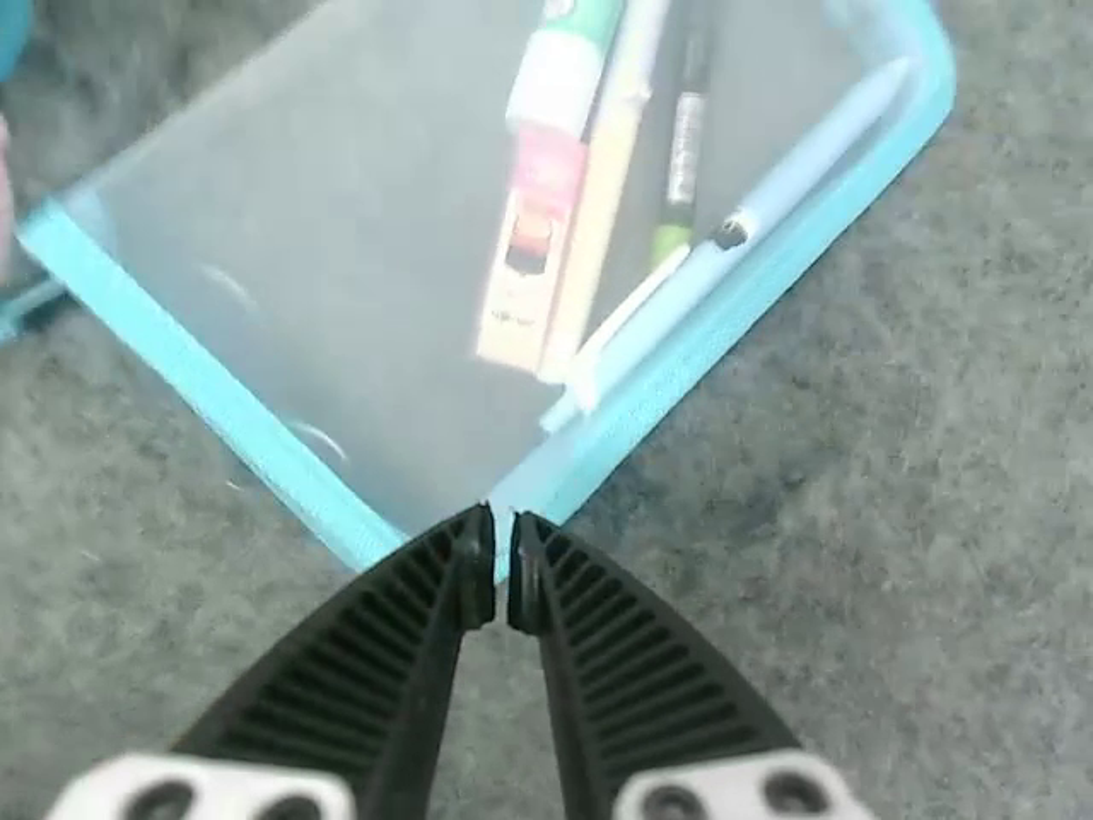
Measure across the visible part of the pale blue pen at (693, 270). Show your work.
Actual size ≈ 15.1 cm
Edge pixels: (541, 424), (903, 58)
Apparent size = √((903 - 541)² + (424 - 58)²) = 515 px
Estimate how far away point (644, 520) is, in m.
0.208
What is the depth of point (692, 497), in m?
0.212
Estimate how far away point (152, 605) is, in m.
0.181
